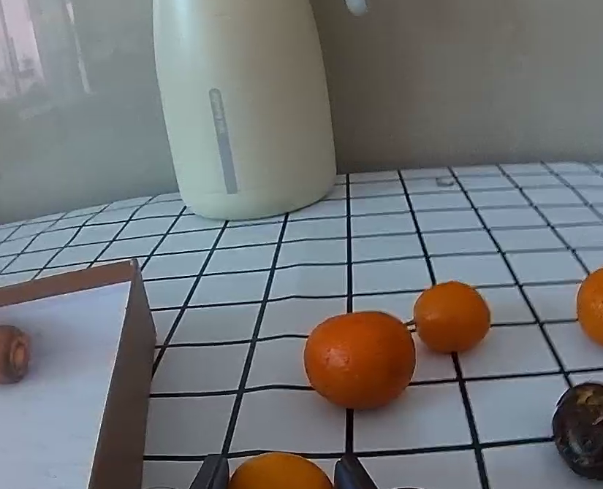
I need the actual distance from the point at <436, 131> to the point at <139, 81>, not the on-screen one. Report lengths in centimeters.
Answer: 29.1 centimeters
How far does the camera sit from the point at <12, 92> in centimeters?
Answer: 52.1 centimeters
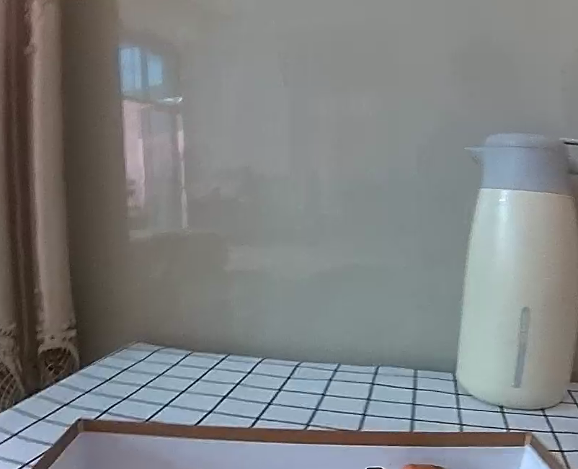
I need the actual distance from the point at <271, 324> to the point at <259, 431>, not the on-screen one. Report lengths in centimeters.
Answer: 34.3 centimeters
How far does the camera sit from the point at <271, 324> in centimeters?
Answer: 69.2 centimeters
